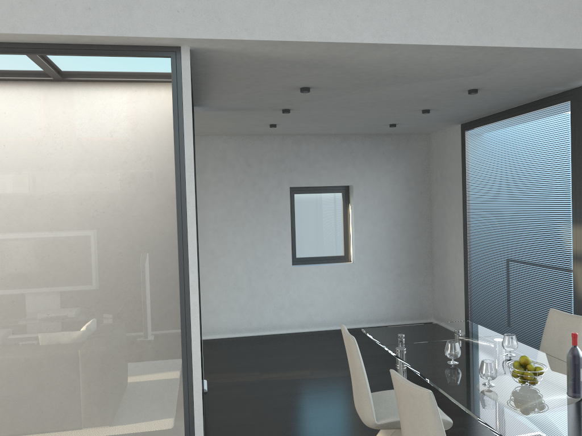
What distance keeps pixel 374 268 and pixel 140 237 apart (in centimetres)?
470

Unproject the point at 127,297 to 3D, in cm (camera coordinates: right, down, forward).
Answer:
(-95, 46, 292)

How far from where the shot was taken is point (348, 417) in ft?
13.5

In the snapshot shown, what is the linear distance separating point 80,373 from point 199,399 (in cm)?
69

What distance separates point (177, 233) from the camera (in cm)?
295

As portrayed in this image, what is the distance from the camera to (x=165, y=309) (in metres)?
2.96

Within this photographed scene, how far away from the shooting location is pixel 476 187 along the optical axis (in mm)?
6038

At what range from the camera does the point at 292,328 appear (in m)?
6.92

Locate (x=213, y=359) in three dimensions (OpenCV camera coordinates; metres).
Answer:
(-0.89, 1.63, 5.80)

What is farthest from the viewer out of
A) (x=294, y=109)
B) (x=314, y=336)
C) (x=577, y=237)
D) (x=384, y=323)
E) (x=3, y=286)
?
(x=384, y=323)

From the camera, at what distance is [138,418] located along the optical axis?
2.94 meters

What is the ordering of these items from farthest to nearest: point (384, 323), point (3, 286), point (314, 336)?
point (384, 323) > point (314, 336) > point (3, 286)

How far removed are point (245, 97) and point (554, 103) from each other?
284cm

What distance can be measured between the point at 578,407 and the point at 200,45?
2.75 m

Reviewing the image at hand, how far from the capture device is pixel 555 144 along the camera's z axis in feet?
15.3

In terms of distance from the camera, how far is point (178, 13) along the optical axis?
9.13ft

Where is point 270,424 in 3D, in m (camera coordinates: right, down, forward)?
(-0.17, 1.66, 4.04)

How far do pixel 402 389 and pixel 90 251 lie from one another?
185cm

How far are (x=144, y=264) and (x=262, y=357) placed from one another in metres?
3.23

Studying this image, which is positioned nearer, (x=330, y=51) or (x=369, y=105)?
(x=330, y=51)

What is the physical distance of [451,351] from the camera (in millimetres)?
3112

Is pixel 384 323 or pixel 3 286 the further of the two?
pixel 384 323

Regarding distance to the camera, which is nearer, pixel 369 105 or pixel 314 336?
pixel 369 105
